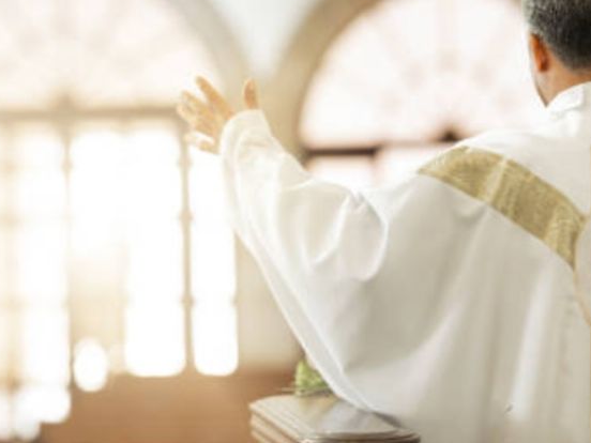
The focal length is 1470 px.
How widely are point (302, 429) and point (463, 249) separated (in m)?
0.38

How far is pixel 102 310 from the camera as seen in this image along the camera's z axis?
458 inches

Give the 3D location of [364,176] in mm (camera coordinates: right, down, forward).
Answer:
(538, -355, 11466)

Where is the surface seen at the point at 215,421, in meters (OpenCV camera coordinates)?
(-0.55, 1.38, 10.15)

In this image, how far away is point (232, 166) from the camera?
93.4 inches

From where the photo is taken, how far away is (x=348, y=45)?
11.5 m

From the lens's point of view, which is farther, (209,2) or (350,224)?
(209,2)

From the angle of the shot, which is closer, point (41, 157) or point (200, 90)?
point (200, 90)

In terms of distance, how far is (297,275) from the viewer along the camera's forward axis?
222 centimetres

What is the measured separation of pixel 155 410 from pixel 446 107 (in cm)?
328

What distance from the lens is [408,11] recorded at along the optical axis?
1150 cm

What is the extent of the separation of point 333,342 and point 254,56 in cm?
933

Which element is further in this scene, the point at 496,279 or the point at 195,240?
the point at 195,240

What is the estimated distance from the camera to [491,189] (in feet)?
7.20

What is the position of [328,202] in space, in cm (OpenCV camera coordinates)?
(5, -3, 222)

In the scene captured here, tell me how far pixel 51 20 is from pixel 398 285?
9.87 m

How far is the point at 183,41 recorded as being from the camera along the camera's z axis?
11554 mm

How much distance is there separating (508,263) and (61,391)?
9.78 metres

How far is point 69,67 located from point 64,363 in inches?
92.5

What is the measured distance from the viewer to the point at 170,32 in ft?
38.0

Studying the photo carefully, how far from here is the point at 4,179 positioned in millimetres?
11713
